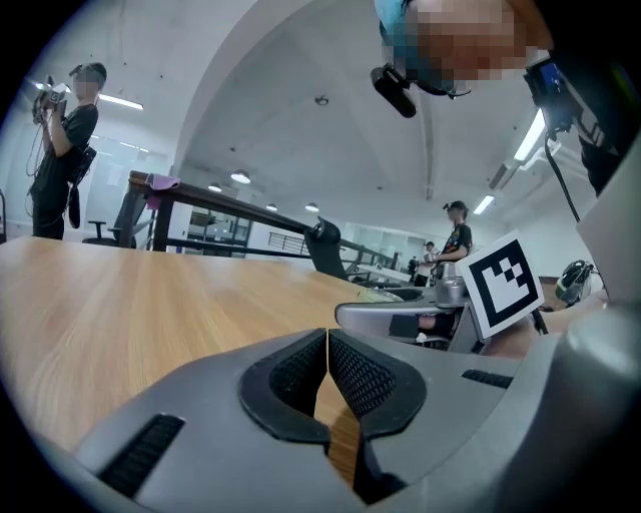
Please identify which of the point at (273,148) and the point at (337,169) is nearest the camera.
the point at (273,148)
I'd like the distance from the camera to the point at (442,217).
4.10 m
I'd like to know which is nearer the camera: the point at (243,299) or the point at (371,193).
the point at (243,299)
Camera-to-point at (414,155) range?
2.77 m
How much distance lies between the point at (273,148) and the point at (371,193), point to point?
3.39 m
